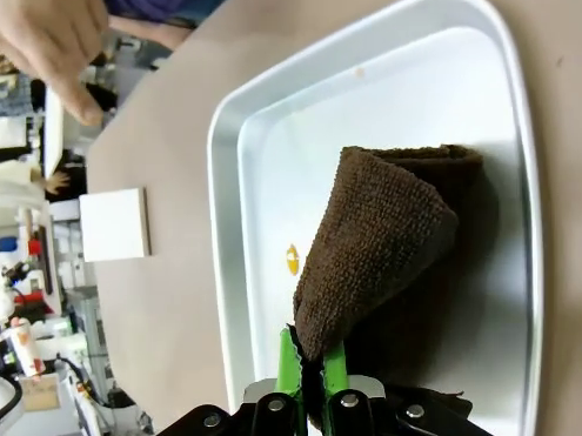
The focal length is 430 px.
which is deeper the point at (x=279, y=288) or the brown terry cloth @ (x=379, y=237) The point at (x=279, y=288).
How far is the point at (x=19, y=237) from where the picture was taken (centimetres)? About 493.6 centimetres.
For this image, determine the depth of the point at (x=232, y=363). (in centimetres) About 39.1 centimetres.
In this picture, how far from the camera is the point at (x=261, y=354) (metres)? About 0.391 metres.
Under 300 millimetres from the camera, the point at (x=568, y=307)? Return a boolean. True
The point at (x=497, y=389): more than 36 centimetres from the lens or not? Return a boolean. False
